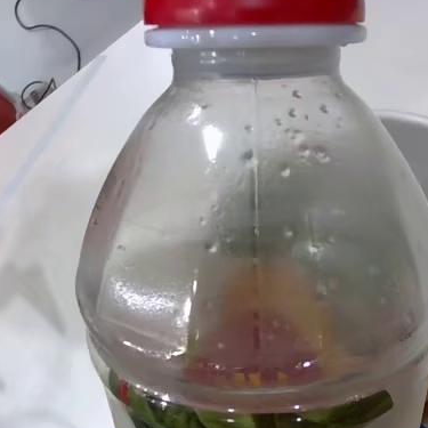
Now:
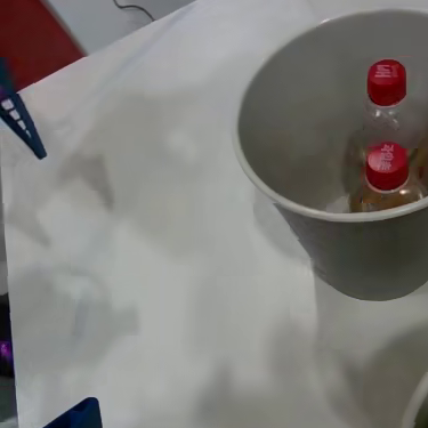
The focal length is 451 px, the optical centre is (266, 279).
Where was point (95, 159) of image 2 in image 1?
[32, 272]
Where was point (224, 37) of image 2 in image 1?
[146, 94]
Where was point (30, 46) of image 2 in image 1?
out of view
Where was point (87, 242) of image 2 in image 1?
[46, 379]
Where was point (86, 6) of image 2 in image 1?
out of view
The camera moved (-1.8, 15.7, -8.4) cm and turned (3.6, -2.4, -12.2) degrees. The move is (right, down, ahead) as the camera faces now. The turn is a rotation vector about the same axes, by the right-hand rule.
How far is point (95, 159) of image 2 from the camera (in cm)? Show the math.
In image 1: (32, 272)
Lens distortion: small
Without the rotation = (32, 272) rotated by (-3.6, 2.4, 12.2) degrees = (59, 254)
Disparity in y = 254 − 159 = 95 px
Pixels from centre = 254 − 279 = -25 px
Depth = (focal length × move down − pixels from centre × move ahead) / disparity = (451 × 15.7 − (-25) × (-8.4)) / 95 = (7080.7 − 210) / 95 = 6870.7 / 95 = 72.3 cm
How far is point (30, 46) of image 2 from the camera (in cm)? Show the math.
In image 1: out of view, so can't triangulate
Depth ≈ 185.5 cm
